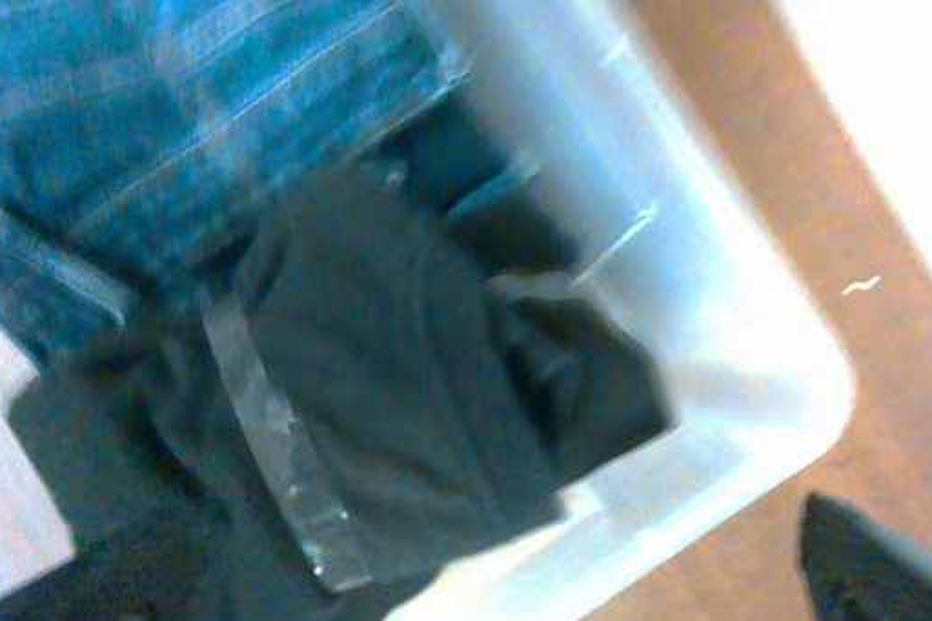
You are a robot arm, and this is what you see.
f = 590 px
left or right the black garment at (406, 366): left
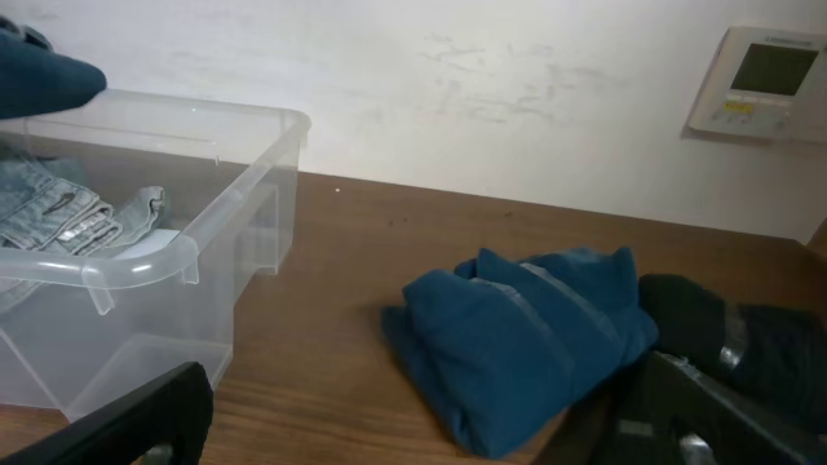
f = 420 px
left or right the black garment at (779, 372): right
